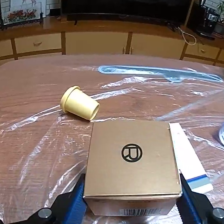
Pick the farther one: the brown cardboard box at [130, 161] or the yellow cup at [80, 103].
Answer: The yellow cup.
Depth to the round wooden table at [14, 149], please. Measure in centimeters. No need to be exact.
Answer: ~18 cm.
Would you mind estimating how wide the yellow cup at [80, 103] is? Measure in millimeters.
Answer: ~29 mm.
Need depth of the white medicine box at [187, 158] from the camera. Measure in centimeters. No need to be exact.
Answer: ~19 cm.
